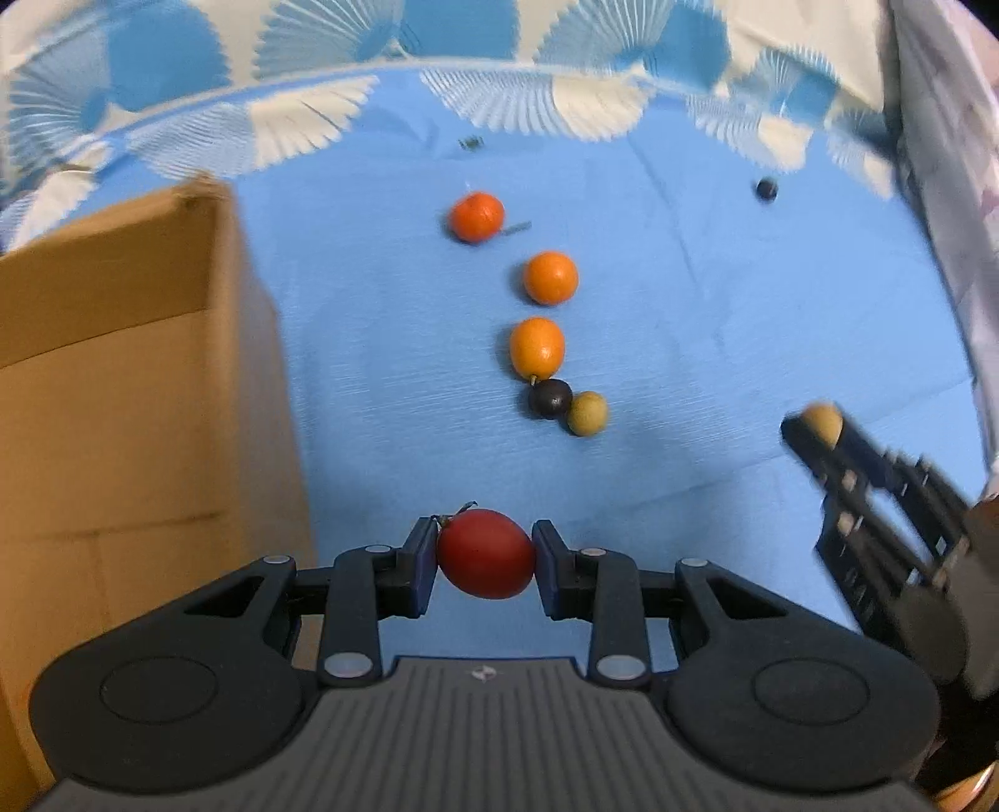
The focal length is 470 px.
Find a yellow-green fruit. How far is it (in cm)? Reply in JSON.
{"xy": [587, 413], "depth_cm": 27.4}
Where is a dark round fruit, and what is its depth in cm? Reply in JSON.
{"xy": [550, 398], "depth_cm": 27.4}
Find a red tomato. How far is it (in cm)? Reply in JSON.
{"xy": [486, 553], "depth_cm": 12.6}
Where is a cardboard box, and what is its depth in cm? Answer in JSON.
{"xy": [119, 400], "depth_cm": 22.0}
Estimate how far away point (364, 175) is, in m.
0.326
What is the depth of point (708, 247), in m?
0.358
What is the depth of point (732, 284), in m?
0.348
